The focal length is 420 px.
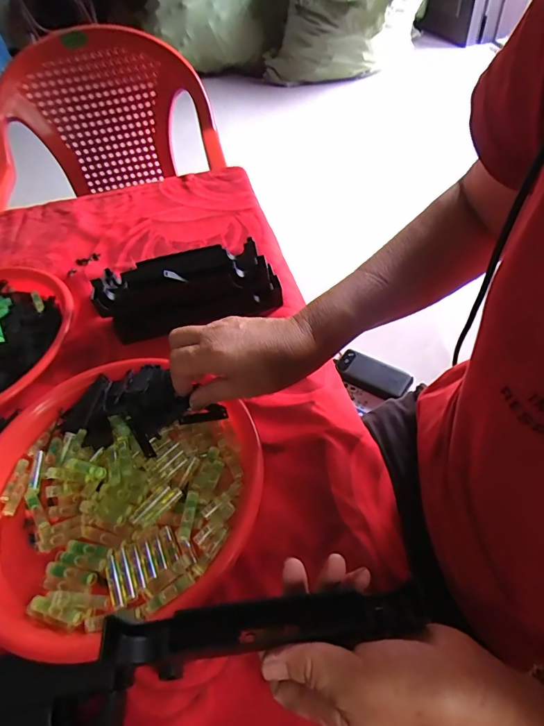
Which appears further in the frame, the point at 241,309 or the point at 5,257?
the point at 5,257

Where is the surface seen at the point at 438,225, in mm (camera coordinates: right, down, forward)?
(143, -118, 363)

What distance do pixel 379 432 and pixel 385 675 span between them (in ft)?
0.826

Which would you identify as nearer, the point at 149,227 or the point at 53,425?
the point at 53,425

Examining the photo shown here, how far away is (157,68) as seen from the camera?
2.852 ft

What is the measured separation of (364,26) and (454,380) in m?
2.632

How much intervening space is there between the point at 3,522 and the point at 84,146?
829mm

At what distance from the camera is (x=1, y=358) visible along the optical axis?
48.5cm

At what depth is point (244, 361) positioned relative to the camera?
0.349 m

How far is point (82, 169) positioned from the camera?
0.942m

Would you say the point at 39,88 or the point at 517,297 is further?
the point at 39,88

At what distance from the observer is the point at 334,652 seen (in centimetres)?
24.1

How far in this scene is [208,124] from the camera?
1.005 metres

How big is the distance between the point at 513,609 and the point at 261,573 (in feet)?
0.591

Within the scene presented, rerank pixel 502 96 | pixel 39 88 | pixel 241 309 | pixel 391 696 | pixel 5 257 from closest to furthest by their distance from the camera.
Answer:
pixel 391 696, pixel 502 96, pixel 241 309, pixel 5 257, pixel 39 88

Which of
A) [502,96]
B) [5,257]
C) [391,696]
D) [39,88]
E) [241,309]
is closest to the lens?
[391,696]

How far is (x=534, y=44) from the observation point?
0.212 m

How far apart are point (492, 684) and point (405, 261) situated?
0.294 meters

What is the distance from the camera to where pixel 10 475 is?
1.306 ft

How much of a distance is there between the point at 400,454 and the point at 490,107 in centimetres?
30.1

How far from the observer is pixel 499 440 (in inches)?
10.72

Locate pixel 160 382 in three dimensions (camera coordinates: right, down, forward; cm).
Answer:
(-11.1, 2.0, 42.1)

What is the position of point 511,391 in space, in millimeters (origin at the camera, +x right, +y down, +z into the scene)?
(138, 16, 244)
